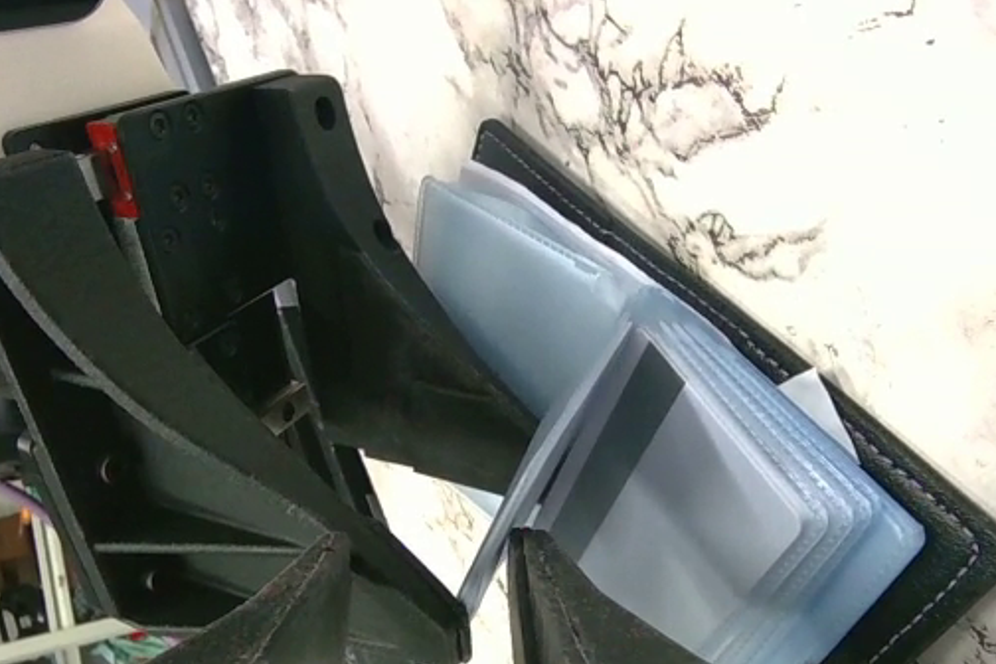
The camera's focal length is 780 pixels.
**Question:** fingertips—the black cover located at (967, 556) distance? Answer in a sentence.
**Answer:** The black cover located at (967, 556) is located 8.9 centimetres from the end effector's fingertips.

